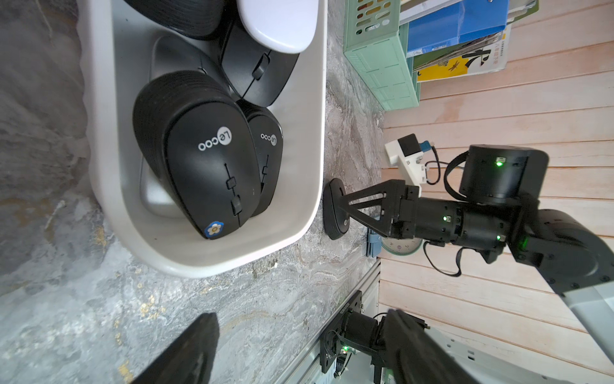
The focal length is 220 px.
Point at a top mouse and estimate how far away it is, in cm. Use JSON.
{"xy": [256, 68], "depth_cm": 15.6}
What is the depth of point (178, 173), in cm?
10.9
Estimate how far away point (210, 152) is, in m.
0.115
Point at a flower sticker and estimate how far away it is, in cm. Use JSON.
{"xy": [214, 229], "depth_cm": 14.1}
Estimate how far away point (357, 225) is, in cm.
49.0
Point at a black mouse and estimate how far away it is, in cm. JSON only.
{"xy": [192, 135], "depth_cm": 10.7}
